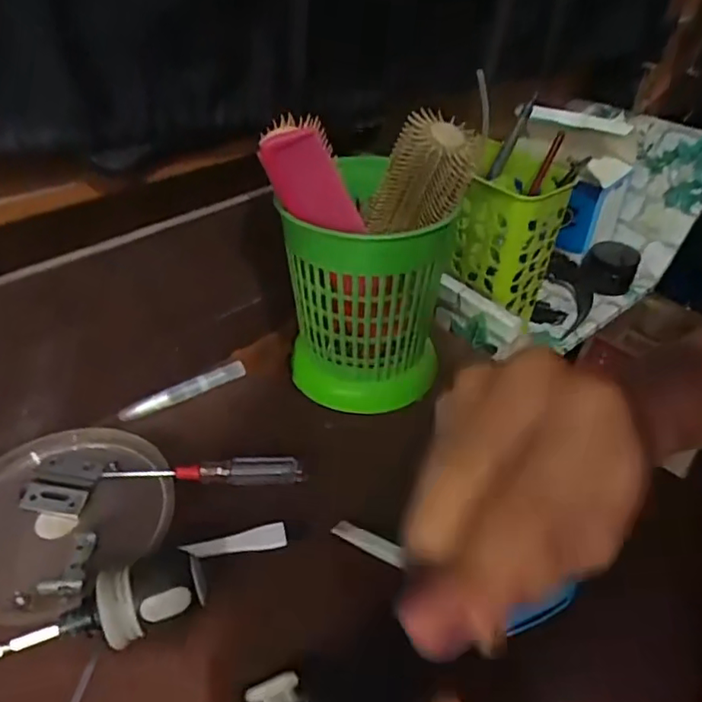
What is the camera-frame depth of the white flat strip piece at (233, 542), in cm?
34.7
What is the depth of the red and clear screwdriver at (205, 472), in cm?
37.7
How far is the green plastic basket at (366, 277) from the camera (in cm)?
41.7
